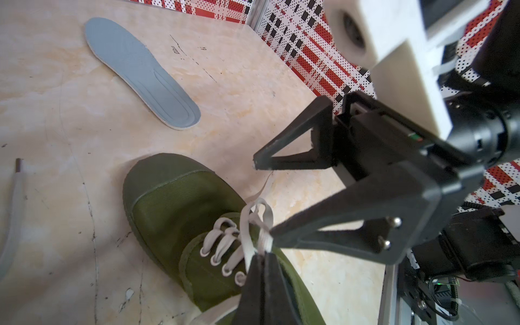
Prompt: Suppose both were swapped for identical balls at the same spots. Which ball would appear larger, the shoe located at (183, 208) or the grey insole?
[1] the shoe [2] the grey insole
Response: [1] the shoe

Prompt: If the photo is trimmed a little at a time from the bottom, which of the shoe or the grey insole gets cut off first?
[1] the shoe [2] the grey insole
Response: [1] the shoe

